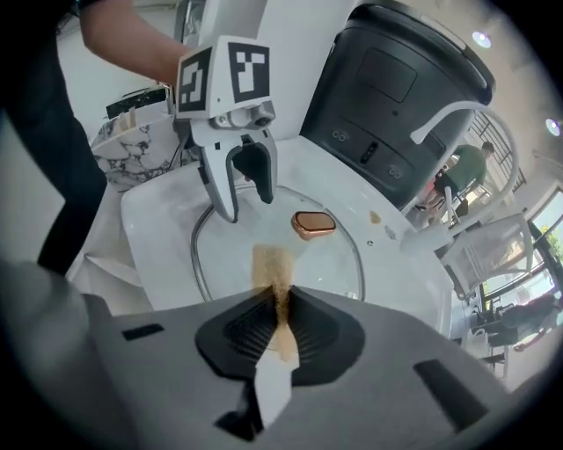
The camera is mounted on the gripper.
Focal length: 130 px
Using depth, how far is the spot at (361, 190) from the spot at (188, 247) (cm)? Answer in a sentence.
It's about 39.3 cm.
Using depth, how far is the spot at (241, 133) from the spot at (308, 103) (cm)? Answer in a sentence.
It's about 35.4 cm.
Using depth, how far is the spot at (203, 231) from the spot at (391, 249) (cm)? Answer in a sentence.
It's about 38.9 cm.
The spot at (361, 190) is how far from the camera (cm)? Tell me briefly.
32.0 cm from the camera.
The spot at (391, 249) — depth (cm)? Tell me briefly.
About 25.8 cm from the camera.
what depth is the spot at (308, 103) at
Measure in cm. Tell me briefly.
33.0 cm, roughly.
